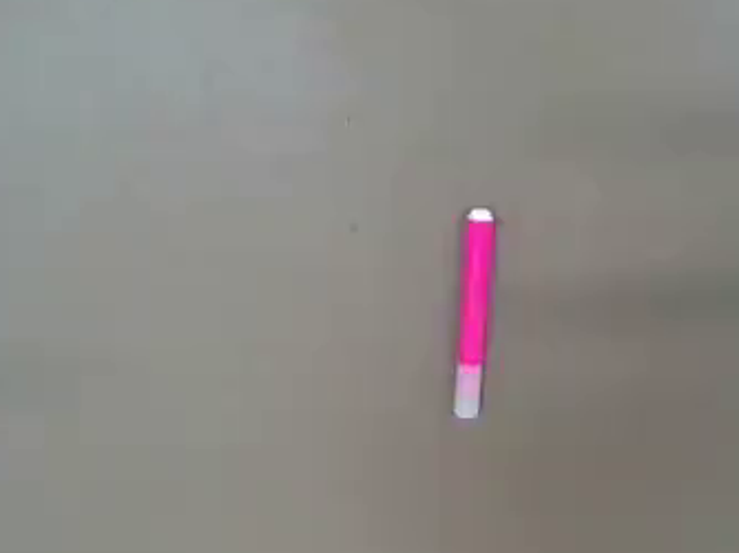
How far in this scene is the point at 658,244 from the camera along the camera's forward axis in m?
0.52

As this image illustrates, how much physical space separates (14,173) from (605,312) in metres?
0.37

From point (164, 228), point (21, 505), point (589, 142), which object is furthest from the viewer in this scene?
point (21, 505)

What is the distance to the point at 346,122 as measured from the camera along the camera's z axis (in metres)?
0.52

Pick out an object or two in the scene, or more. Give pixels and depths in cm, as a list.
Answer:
- pink pen [474,310]: 52.9 cm

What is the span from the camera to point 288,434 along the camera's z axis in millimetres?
567

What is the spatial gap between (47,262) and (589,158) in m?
0.34

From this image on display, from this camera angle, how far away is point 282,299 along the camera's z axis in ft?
1.80

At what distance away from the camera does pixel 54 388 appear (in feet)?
1.88

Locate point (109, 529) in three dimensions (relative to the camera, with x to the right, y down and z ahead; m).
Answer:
(-0.175, 0.173, 0.595)

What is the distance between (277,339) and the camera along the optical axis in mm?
553

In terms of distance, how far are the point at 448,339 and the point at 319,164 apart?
0.13 m

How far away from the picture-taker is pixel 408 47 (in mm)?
507

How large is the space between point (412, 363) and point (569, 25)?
225mm

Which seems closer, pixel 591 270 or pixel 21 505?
pixel 591 270

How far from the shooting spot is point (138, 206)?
0.54 m

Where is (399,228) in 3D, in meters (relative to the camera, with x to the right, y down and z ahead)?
(0.020, -0.028, 0.530)

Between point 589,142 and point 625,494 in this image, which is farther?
point 625,494
